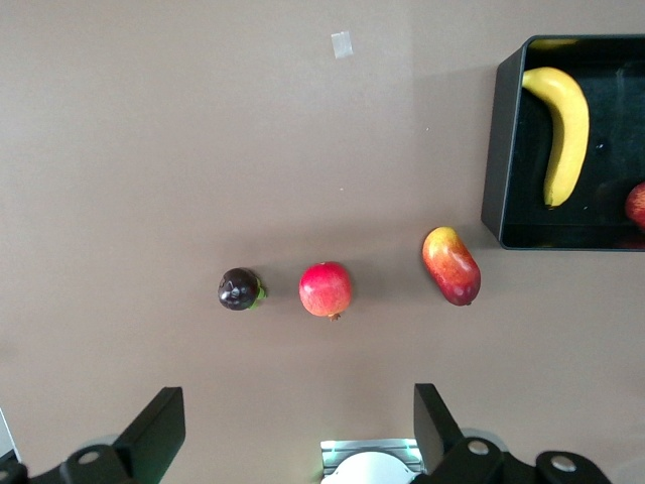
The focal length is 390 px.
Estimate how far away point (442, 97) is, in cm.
53.0
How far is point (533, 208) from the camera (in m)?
0.565
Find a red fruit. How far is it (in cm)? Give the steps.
Position in the image: (326, 286)
Opposite edges: (325, 262), (325, 316)
Span in pixels = 316 − 262 = 54 px
Physical span ≈ 7.6 cm
Depth = focal length × physical span ÷ span in pixels = 390 × 7.6 ÷ 54 = 54.9 cm
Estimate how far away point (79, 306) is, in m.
0.646
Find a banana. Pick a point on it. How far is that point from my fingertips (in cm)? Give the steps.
Where the fingertips would meet: at (301, 394), depth ≈ 16.4 cm
Banana: at (551, 85), depth ≈ 49.0 cm
Forward = object depth − fingertip depth = 49.0 − 16.4 = 32.6 cm
Right of the fingertips ≈ 29.7 cm
Down from the fingertips ≈ -26.6 cm
Distance = √(forward² + right² + down²) = √(32.6² + 29.7² + (-26.6)²) = 51.5 cm
